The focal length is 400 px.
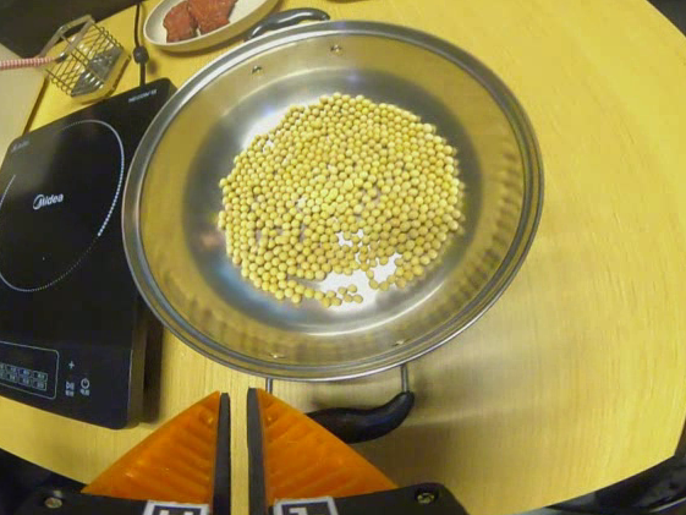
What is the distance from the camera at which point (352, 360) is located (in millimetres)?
210

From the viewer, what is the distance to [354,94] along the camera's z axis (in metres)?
0.291

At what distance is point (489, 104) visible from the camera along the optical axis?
0.226 m

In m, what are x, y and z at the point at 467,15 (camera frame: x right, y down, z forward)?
(0.163, -0.289, 0.342)

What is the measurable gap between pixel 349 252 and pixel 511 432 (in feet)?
0.608

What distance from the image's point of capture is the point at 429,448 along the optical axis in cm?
23.2

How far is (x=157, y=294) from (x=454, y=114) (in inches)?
9.67

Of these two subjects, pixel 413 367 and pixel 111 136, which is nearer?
pixel 413 367

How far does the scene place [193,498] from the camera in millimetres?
74

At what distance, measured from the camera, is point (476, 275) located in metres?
0.224

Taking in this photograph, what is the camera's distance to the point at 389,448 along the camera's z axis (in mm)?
237

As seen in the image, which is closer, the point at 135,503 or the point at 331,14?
the point at 135,503

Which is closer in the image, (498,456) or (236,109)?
(498,456)

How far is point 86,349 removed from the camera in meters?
0.244

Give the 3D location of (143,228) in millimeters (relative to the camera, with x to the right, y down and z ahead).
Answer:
(-137, -22, 244)

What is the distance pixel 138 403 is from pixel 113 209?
0.178 m

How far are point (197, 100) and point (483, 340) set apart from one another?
0.958 ft
